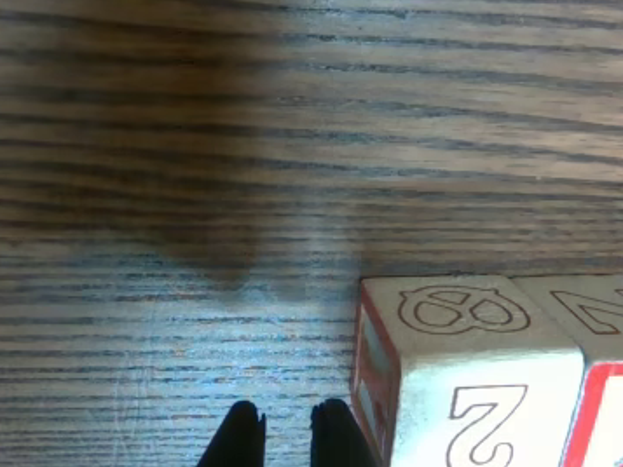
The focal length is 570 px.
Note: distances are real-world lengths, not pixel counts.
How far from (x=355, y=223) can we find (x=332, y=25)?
0.120 ft

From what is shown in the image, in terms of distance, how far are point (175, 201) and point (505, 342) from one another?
0.203 feet

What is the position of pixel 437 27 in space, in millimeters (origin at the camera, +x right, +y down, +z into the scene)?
(21, -35, 98)

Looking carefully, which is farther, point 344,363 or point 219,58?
point 344,363

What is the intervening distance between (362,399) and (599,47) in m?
0.079

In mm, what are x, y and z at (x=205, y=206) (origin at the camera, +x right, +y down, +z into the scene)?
(-20, -5, 104)

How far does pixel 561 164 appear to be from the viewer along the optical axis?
111 mm

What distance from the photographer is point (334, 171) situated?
105 mm

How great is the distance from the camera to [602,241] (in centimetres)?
11.9

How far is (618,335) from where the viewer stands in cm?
9.9

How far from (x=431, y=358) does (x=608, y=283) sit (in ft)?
0.170

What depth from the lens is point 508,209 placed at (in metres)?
0.114

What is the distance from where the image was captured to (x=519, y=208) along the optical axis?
0.373ft

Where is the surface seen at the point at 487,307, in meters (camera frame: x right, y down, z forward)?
(0.032, 0.013, 0.104)

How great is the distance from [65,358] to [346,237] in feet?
0.202

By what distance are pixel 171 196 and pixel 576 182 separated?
7.8 cm

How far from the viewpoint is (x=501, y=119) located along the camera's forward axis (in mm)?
106

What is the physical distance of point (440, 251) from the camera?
0.115m

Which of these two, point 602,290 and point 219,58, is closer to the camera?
point 219,58

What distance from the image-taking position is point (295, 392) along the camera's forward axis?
4.85 inches
